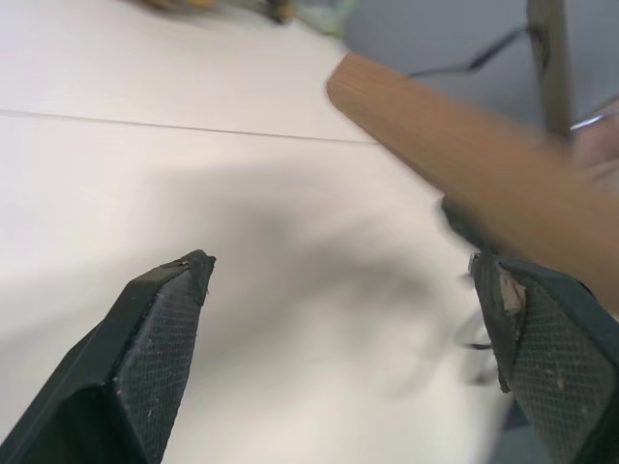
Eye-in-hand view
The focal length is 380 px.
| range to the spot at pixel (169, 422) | 0.075 m. |
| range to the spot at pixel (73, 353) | 0.062 m. |
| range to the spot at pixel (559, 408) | 0.067 m. |
